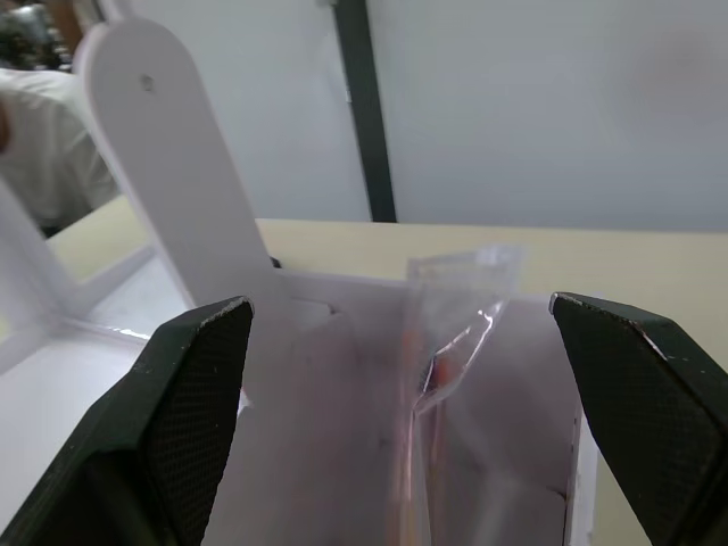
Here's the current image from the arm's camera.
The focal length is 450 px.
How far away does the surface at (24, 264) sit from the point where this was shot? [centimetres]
23.0
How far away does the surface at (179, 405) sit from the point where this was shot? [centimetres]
6.4
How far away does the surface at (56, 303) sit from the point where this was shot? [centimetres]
24.5
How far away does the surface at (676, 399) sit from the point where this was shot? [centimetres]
6.2
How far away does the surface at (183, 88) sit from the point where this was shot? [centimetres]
12.0
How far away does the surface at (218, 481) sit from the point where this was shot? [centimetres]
7.9
